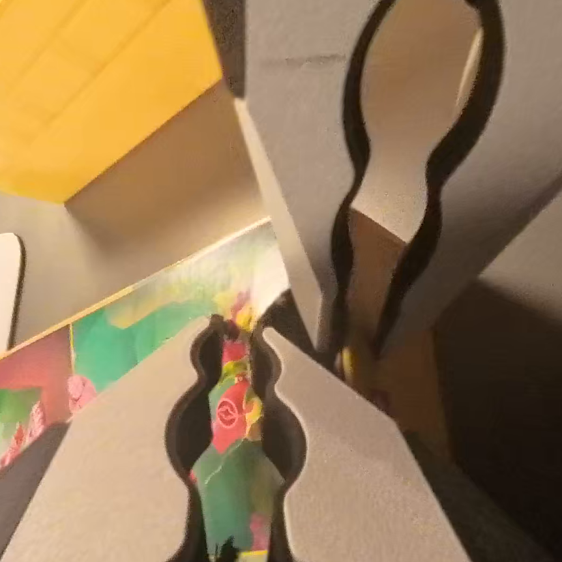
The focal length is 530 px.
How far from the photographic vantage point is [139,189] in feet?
1.04

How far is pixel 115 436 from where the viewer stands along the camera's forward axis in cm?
8.8

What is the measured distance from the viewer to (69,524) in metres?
0.07

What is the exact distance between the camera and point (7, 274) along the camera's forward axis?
41.2 centimetres

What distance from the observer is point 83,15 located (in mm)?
230

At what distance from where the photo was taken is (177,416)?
3.66 inches

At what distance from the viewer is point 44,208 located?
39.6 centimetres

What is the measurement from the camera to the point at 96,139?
310 millimetres
